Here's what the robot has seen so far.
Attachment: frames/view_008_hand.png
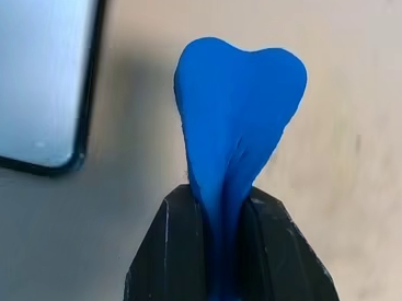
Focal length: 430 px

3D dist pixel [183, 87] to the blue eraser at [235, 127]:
0.016m.
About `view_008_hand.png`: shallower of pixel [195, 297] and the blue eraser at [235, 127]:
Pixel [195, 297].
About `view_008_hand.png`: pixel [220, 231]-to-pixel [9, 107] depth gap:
0.040m.
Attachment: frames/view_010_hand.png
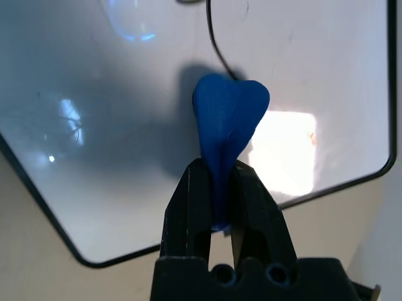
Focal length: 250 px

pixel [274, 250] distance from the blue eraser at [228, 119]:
0.056m.
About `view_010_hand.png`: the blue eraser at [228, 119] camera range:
0.106m.
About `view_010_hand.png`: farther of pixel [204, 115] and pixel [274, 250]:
Pixel [204, 115].
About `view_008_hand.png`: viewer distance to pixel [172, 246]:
0.088m.
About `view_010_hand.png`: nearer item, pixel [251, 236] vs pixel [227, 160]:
Pixel [251, 236].
